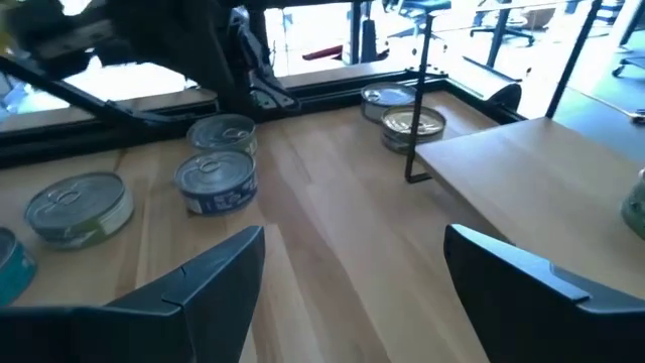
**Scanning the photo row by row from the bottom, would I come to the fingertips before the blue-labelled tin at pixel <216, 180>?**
Yep.

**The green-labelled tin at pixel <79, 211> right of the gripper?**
nope

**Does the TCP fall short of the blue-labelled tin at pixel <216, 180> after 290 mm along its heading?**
nope

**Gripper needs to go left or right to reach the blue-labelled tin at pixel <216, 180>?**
Left, I think.

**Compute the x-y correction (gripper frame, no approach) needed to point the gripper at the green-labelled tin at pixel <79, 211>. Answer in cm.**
Shift 24.7 cm to the left and 7.8 cm down.

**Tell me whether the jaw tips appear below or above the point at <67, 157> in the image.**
The jaw tips appear below the point at <67, 157> in the image.

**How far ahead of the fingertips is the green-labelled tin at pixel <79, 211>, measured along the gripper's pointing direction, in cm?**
Roughly 18.1 cm.

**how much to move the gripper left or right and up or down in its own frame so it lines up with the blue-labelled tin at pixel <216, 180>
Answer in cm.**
The alignment correction needed for the blue-labelled tin at pixel <216, 180> in the end effector's frame is 12.9 cm to the left and 6.4 cm down.

